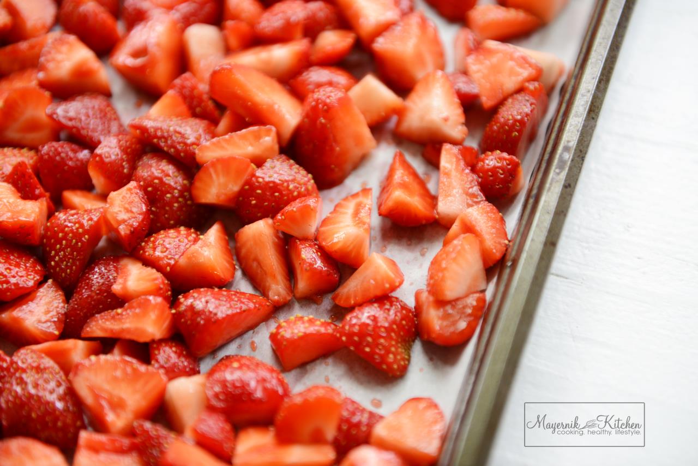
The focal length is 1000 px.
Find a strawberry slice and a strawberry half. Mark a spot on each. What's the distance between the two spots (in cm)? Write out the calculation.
Strawberry slice: pixel (331, 136), depth ≈ 31.8 cm
Strawberry half: pixel (117, 391), depth ≈ 27.6 cm
Gap in the image plane ≈ 9.4 cm
Depth gap = 31.8 - 27.6 = 4.2 cm
Total distance = √(gap in the image plane² + depth gap²) = √(9.4² + 4.2²) = 10.3 cm
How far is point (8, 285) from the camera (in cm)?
29.8
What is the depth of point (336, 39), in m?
0.35
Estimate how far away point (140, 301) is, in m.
0.29
